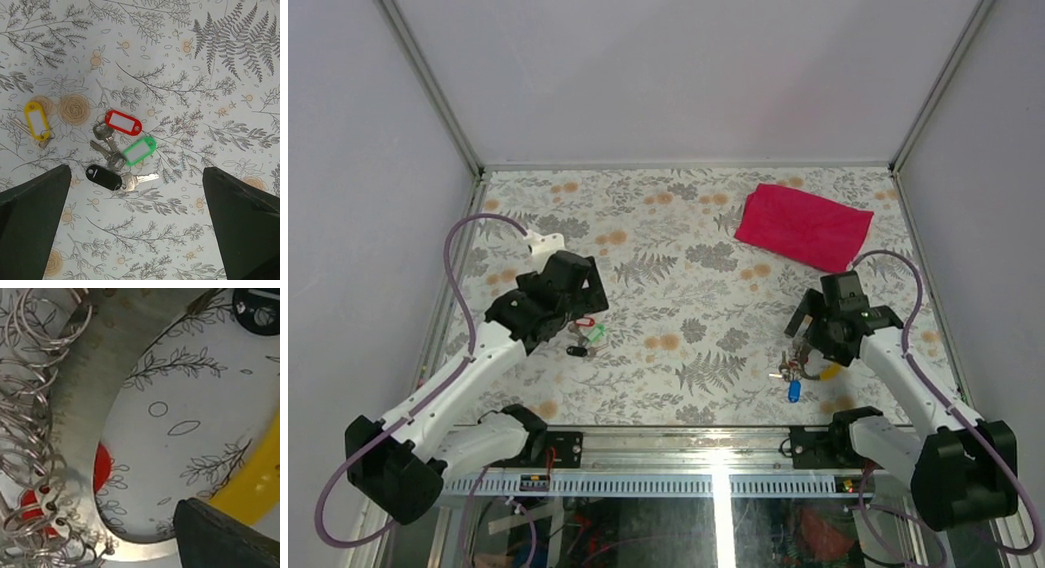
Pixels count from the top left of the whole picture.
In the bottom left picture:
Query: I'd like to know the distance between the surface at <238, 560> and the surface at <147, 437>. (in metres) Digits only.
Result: 0.081
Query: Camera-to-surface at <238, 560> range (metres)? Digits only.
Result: 0.111
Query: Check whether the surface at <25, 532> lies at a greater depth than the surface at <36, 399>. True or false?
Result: true
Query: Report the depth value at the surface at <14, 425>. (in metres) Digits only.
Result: 0.182
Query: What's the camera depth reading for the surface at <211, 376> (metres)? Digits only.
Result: 0.175
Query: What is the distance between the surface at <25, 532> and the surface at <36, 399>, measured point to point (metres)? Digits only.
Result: 0.060
